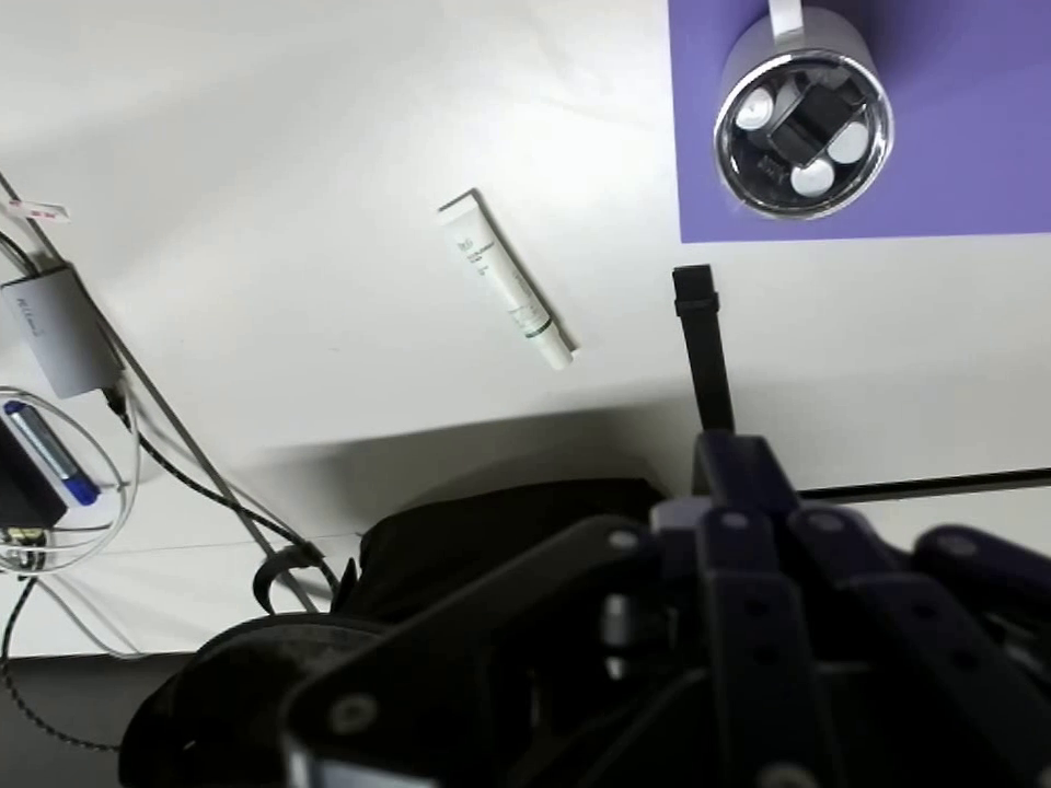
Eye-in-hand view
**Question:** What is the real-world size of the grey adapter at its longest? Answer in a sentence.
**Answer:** That's around 3.9 inches.

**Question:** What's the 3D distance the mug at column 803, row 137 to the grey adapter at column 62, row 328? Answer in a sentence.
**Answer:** It's about 23.4 inches.

